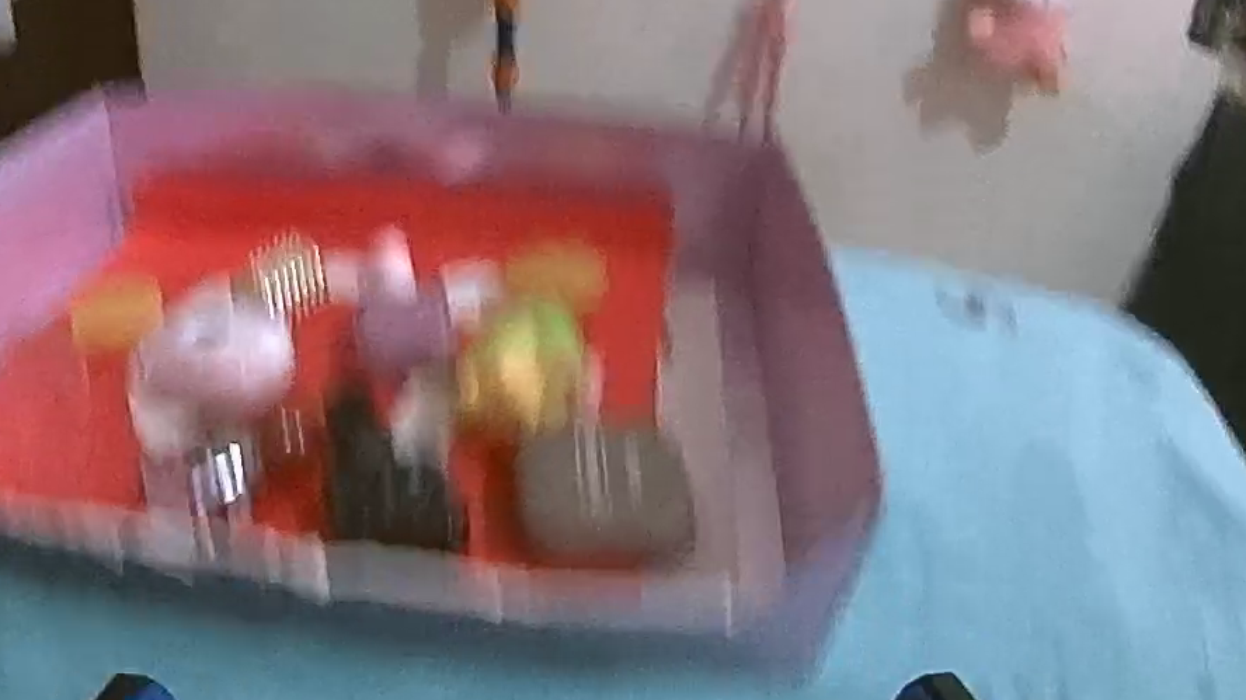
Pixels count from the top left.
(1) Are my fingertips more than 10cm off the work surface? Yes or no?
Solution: no
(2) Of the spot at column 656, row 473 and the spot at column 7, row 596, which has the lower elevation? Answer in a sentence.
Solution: It's the spot at column 7, row 596.
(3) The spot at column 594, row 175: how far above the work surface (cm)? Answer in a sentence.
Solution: It's 4.0cm up.
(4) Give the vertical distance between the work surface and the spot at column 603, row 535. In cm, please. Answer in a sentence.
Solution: It's 1.8cm up.
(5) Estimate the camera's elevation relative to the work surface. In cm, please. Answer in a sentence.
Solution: It's 17.8cm up.
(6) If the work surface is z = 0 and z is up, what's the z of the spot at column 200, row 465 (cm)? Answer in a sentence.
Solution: It's 2.7cm up.
